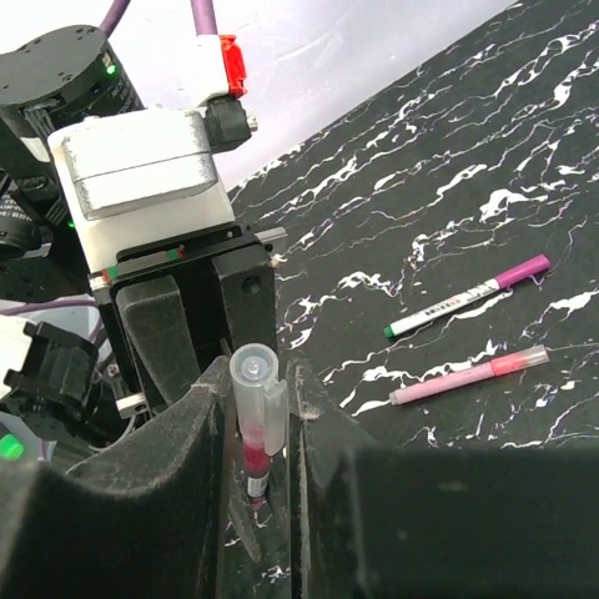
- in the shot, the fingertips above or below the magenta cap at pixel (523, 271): below
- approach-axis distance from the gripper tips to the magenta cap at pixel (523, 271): 0.212 metres
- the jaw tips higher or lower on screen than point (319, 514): higher
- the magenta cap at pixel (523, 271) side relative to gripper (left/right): right
